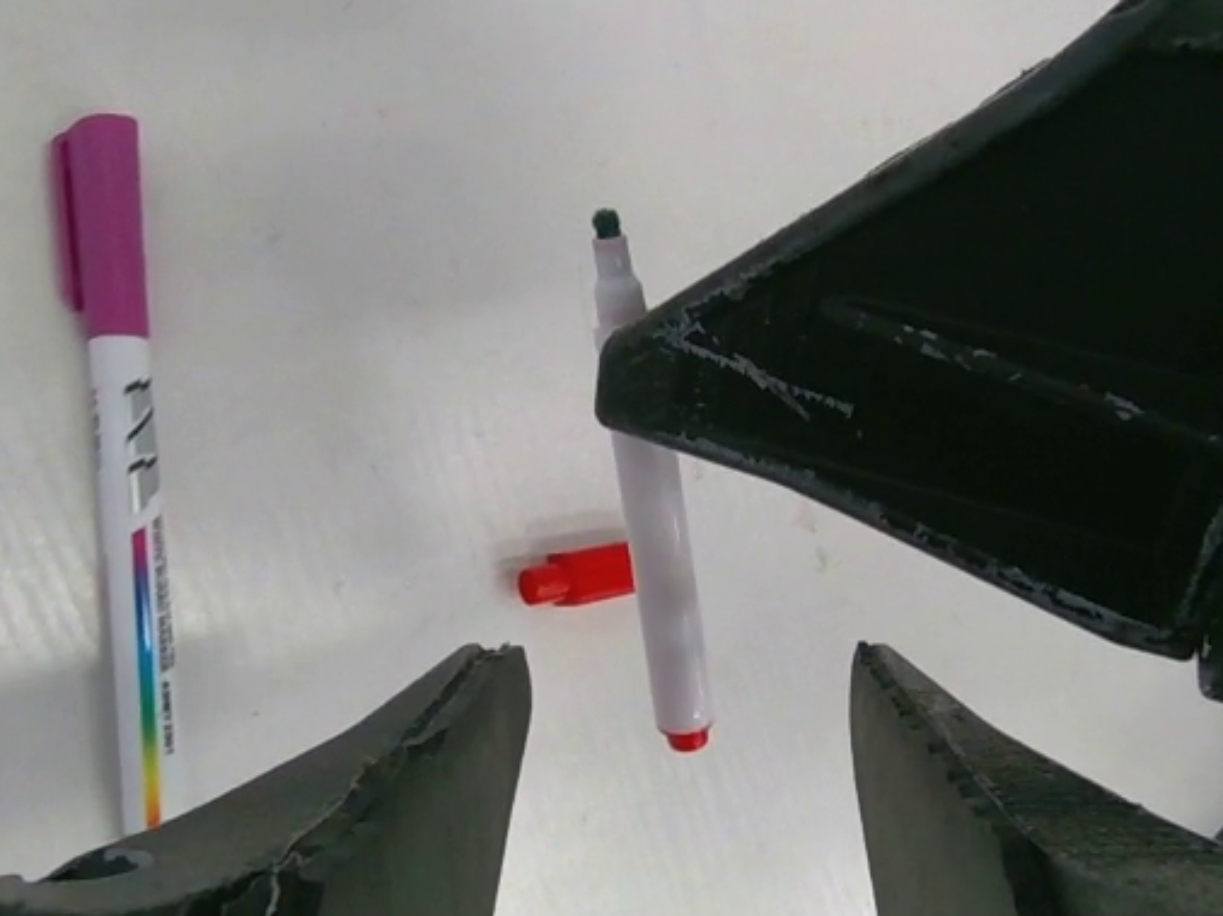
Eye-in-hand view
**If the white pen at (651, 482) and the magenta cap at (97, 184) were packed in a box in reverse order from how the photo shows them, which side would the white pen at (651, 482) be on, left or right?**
Left

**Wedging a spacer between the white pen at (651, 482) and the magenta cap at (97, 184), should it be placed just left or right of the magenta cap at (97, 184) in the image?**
Right

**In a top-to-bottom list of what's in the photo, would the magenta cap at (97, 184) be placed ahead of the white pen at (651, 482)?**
Yes

